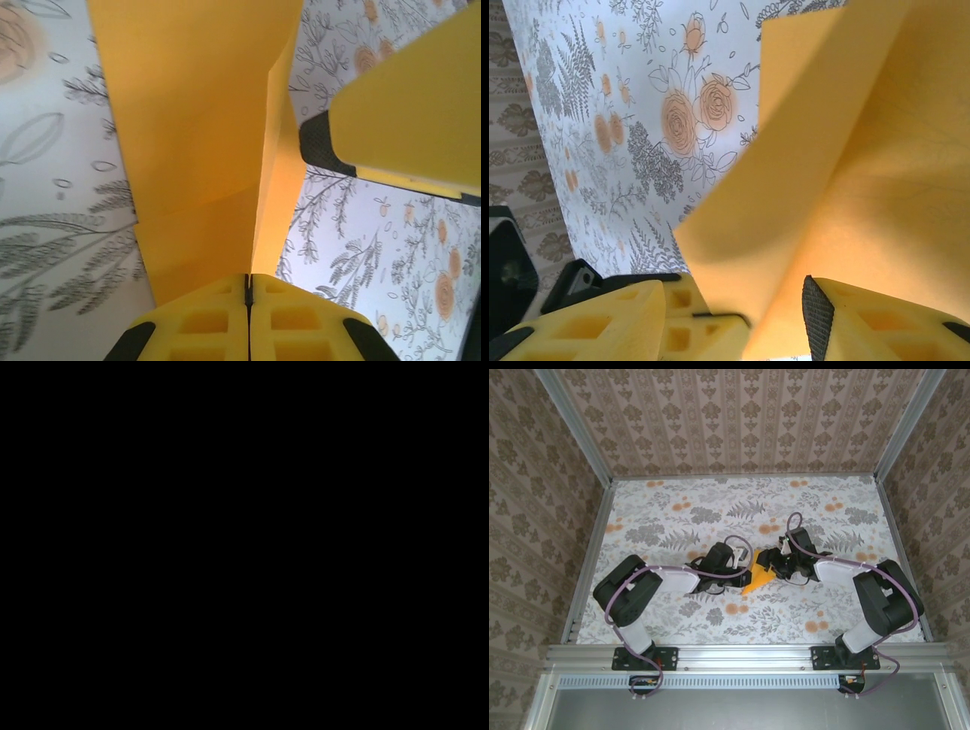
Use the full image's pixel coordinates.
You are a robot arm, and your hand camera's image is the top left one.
Which direction and how far sideways to align the fingertips with the paper plane at (195, 128)?
a) 0.8 in to the right
b) 0.8 in to the left
b
How far past the fingertips, in the pointing direction, is the paper plane at (195, 128)?
a) 7.0 in
b) 1.8 in
c) 3.6 in
d) 13.7 in
b
If I want the jaws centered on the paper plane at (195, 128) vertically in the wrist view, how far up or down do I go?
a) 1.5 in down
b) 1.5 in up
b
